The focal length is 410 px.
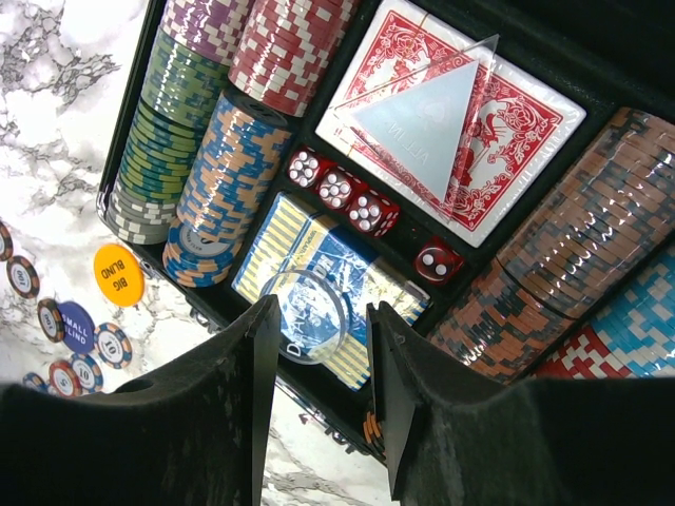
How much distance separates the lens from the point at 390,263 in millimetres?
200

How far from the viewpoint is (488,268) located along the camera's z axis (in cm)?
16.8

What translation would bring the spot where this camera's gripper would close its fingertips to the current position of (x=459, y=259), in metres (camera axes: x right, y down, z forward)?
(0.058, -0.018, 0.033)

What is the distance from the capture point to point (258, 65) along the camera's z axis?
0.557 ft

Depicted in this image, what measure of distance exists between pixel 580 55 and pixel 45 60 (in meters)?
0.33

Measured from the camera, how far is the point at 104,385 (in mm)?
360

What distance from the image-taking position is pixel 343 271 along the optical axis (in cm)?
20.2

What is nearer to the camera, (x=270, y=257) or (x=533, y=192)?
(x=533, y=192)

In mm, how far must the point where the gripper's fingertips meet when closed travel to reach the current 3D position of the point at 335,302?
55

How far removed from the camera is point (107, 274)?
0.32 m

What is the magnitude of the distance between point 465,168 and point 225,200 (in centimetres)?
11.2

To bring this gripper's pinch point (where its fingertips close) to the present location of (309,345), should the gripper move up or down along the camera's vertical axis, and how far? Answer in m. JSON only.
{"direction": "down", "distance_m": 0.027}

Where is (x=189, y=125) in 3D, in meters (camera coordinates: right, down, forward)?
(-0.075, -0.064, 0.202)

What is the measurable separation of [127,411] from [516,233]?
0.15m

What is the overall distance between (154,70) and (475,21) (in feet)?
0.47

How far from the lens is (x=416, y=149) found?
16.8 cm

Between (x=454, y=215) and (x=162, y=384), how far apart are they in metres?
0.14

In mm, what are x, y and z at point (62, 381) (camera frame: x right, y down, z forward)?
(-259, 117, 381)

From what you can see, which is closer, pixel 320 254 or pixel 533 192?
pixel 533 192

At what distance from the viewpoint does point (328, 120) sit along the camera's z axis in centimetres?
18.8

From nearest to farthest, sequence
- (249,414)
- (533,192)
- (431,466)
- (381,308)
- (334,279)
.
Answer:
(431,466)
(249,414)
(381,308)
(533,192)
(334,279)

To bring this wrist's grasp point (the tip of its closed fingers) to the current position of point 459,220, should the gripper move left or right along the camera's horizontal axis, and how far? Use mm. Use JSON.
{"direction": "right", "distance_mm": 56}

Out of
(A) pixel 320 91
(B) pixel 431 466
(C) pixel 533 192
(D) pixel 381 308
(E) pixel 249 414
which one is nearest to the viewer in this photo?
(B) pixel 431 466

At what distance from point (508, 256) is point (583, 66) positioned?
69 millimetres

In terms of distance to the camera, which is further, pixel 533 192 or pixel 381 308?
pixel 533 192

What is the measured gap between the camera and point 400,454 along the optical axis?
3.09 inches

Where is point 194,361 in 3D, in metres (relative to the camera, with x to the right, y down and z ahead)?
(-0.032, 0.023, 0.091)
